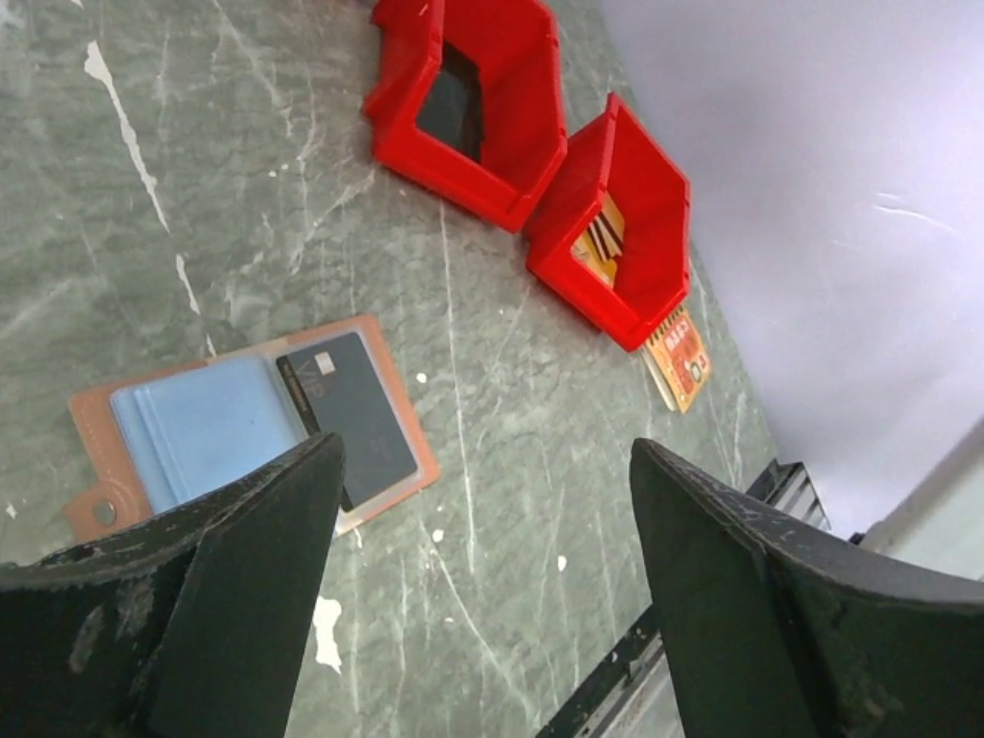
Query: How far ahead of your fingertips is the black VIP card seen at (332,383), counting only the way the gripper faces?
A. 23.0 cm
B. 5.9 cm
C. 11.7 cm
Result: C.
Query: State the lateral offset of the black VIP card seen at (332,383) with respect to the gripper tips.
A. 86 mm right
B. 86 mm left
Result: B.
